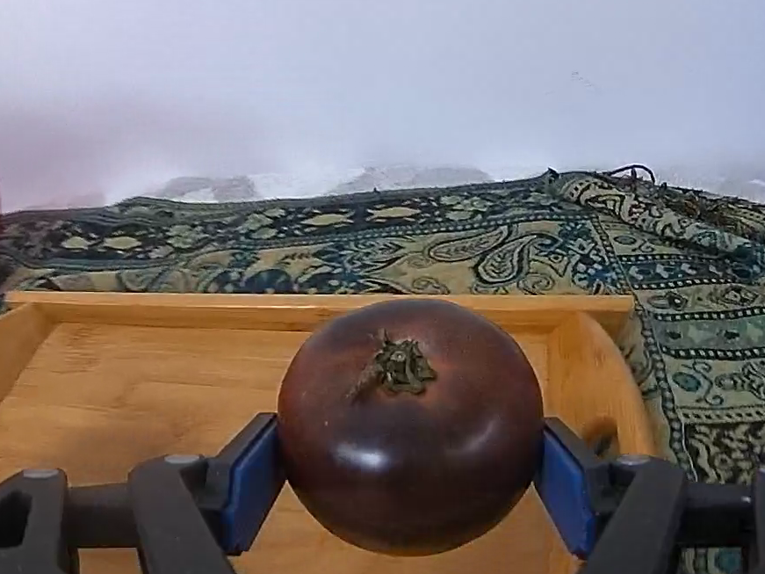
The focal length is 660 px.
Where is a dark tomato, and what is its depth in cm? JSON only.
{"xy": [409, 439], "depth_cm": 11.5}
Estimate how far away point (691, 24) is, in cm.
46.6
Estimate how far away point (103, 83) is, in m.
0.550
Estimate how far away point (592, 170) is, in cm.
54.6
